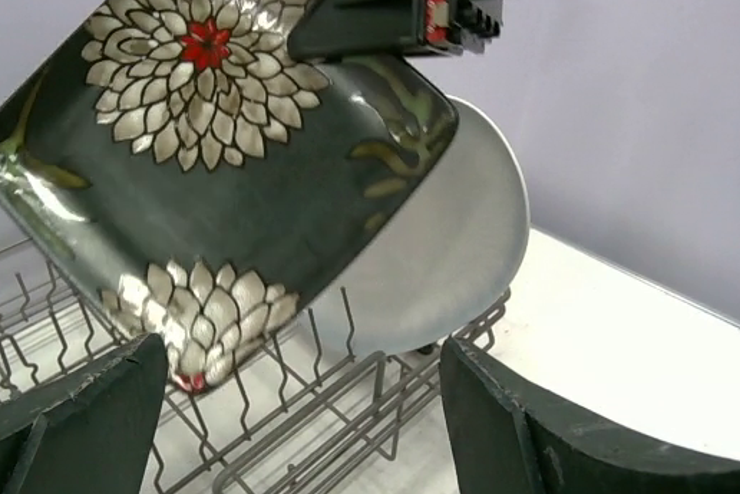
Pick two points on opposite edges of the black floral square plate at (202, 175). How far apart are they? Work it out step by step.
Actual size ≈ 16.1 cm
Opposite edges: (76, 288), (294, 61)
Size in pixels = √((294 − 76)² + (288 − 61)²) = 315 px
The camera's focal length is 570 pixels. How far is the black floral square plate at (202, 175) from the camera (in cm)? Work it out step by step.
Distance from the camera = focal length × actual size ÷ size in pixels = 570 × 16.1 ÷ 315 = 29.1 cm
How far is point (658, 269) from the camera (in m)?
0.727
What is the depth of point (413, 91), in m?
0.273
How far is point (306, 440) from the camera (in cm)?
53.7
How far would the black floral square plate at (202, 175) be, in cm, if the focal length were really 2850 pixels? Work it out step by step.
Distance from the camera = focal length × actual size ÷ size in pixels = 2850 × 16.1 ÷ 315 = 145.7 cm
